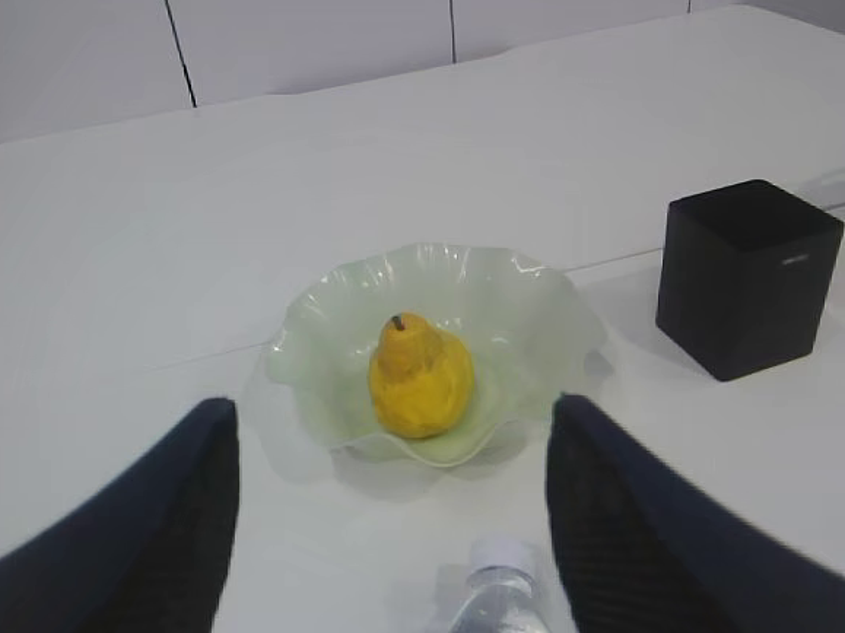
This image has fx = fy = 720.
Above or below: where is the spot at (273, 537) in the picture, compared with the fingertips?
below
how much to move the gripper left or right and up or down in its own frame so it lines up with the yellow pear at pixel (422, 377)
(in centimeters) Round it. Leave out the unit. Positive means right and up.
+2, -15
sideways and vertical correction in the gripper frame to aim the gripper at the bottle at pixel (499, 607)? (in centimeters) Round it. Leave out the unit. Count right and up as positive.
+5, -19
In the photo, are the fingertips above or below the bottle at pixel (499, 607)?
above
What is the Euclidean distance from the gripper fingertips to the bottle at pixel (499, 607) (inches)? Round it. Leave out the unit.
10
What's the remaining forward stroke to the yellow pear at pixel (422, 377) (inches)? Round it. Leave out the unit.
11
